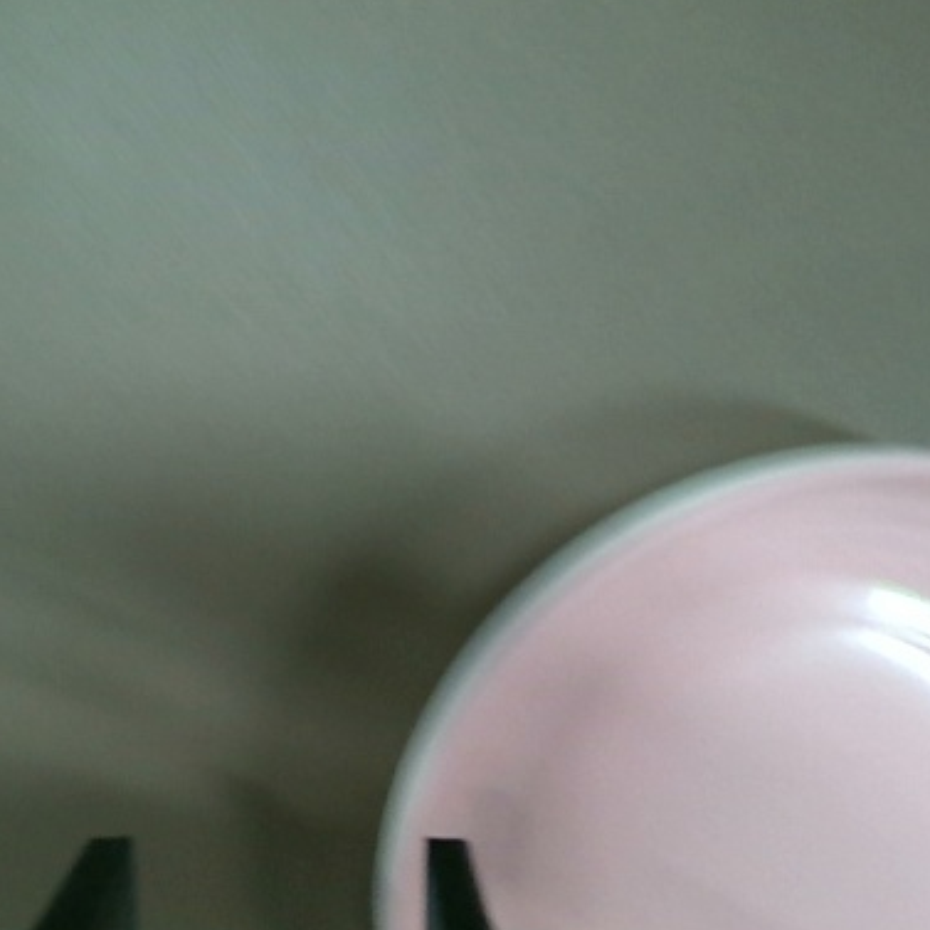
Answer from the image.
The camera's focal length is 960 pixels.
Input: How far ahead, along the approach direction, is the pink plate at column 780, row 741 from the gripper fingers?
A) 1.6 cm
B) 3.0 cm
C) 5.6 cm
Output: C
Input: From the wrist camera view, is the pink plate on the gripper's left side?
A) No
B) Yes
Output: A
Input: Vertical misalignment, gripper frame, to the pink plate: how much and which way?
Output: Up 0.9 cm
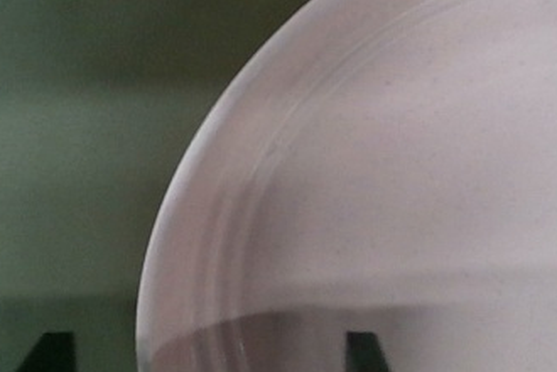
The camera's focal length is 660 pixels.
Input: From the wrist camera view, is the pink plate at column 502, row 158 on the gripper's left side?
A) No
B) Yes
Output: A
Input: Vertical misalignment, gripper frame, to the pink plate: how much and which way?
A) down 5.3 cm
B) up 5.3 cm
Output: B
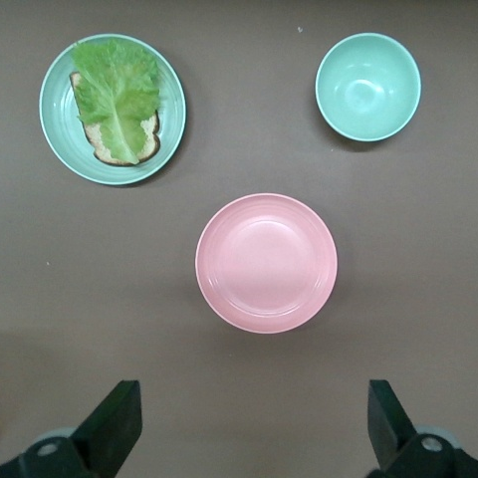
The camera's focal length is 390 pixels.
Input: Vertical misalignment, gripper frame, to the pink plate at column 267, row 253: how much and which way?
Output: Up 1.3 cm
